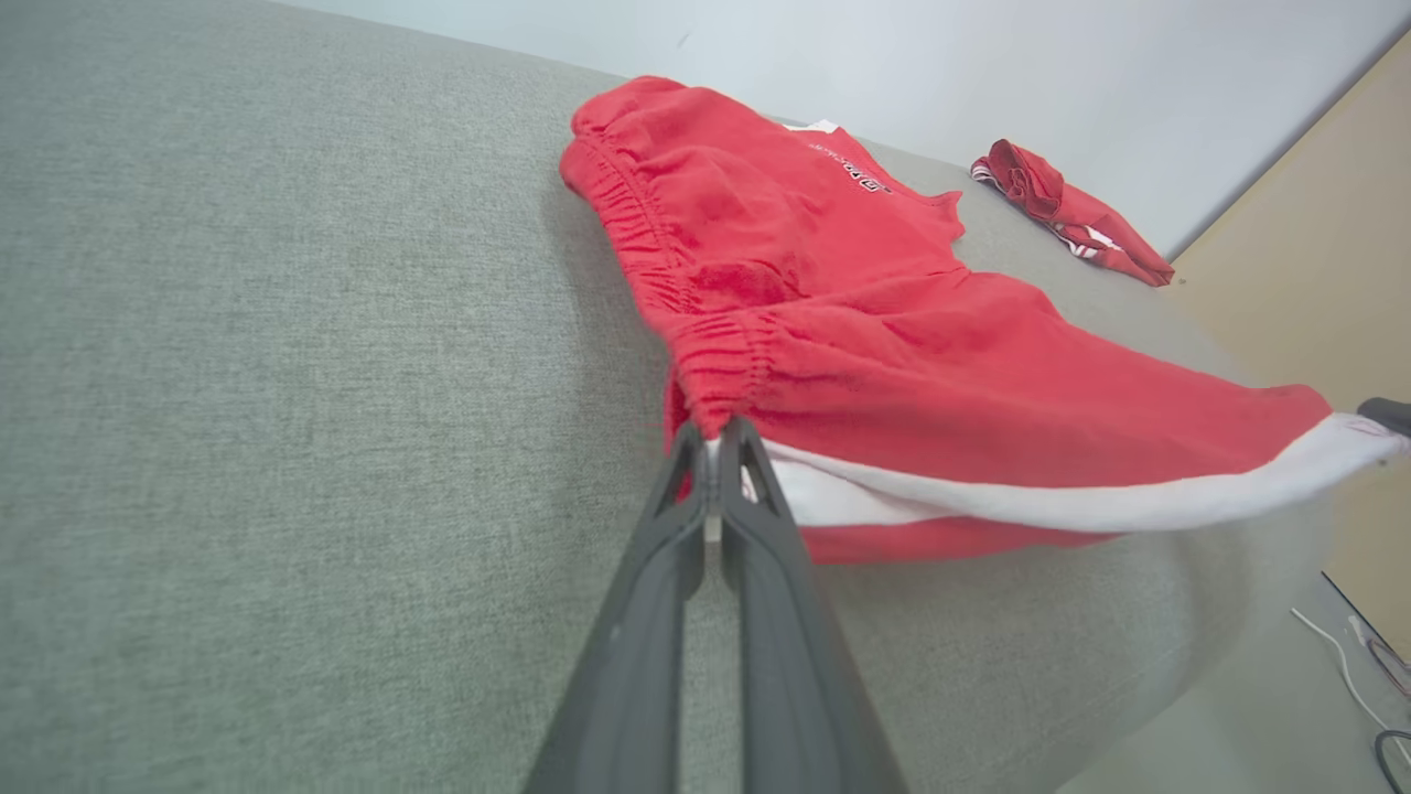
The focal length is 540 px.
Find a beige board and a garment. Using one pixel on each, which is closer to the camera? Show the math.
Beige board: pixel (1291, 285), depth ≈ 99.4 cm
Garment: pixel (1085, 222), depth ≈ 49.2 cm
Comparison: 49.2 < 99.4
Answer: garment
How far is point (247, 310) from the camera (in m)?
0.152
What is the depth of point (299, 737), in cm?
10.3
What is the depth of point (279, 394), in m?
0.142
